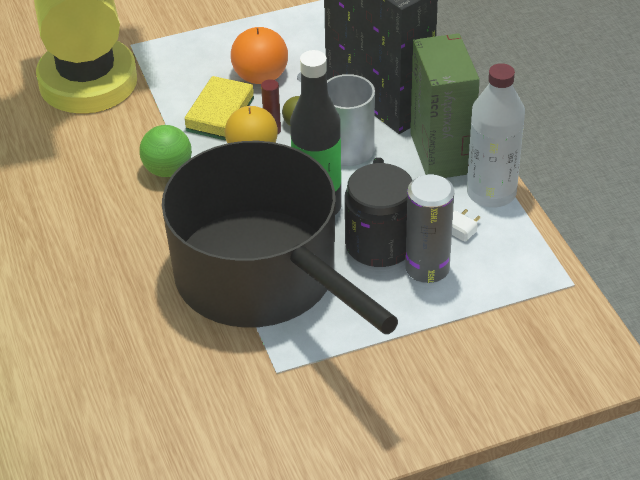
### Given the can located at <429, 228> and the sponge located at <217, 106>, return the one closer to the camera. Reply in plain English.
The nearer one is the can.

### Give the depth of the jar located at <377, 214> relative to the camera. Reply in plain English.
The jar located at <377, 214> sits about 1.7 metres away.

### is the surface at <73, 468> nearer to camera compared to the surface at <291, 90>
Yes.

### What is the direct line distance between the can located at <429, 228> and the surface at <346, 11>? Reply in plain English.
Just about 0.4 metres.

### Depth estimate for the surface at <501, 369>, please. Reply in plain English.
I'd estimate 1.6 metres.

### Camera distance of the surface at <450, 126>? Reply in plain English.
Its depth is about 1.8 metres.

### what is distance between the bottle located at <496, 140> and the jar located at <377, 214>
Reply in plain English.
I'd say 0.2 metres.

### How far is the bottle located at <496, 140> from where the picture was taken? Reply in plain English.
Somewhere near 1.7 metres.

